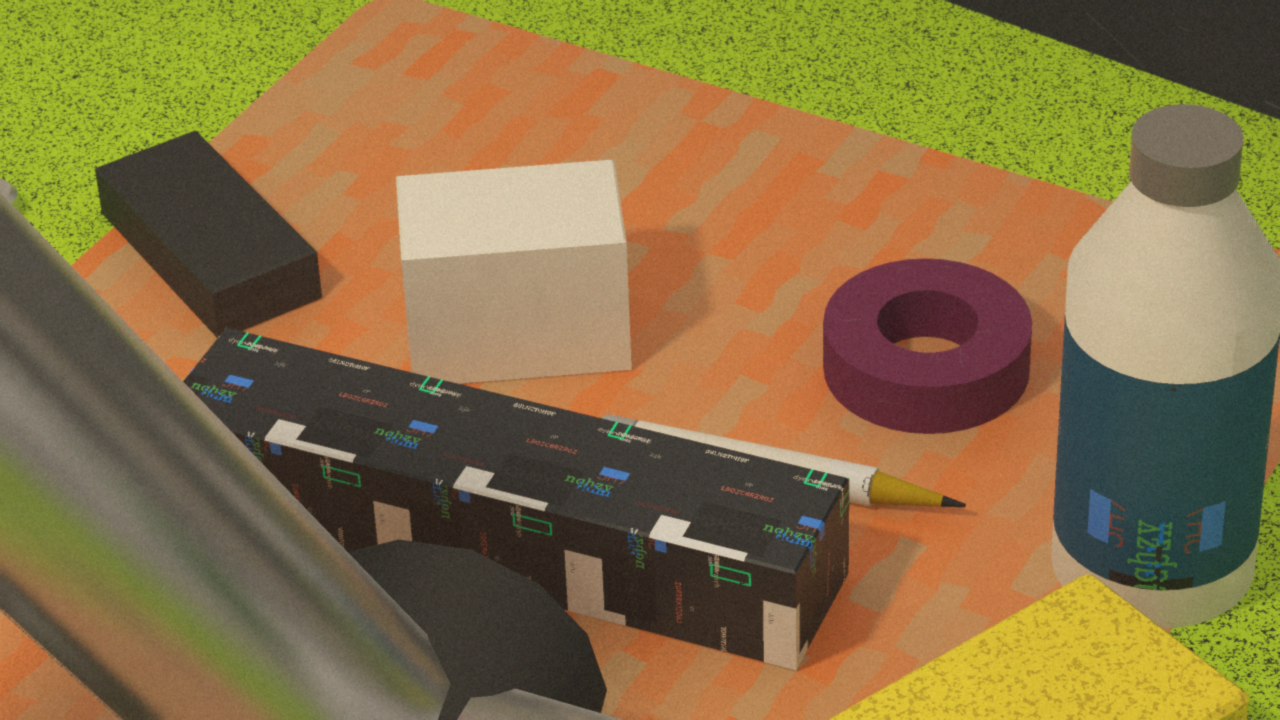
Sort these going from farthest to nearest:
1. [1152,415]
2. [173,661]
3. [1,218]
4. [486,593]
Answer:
[1152,415] → [486,593] → [173,661] → [1,218]

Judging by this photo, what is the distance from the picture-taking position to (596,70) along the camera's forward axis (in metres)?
1.257

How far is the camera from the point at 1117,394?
973mm

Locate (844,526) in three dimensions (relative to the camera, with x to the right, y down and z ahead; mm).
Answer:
(60, 49, 1025)

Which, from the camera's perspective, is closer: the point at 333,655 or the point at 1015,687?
the point at 333,655

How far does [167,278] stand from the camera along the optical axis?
45.69 inches

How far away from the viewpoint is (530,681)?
90.4cm

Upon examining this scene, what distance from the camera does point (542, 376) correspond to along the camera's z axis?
1.119m

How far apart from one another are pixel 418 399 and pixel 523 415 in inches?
1.30

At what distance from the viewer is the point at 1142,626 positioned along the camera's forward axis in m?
0.974

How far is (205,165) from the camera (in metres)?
1.182

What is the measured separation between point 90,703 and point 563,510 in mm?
147

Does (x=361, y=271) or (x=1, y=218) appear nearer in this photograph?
(x=1, y=218)

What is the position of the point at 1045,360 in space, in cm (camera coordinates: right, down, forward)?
(13.0, 0.0, 111.9)

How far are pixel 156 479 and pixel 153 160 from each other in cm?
39.8

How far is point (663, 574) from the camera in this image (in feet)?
3.306

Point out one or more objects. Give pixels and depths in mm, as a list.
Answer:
- block [208,234]: 1151 mm

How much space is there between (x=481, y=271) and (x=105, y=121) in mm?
213
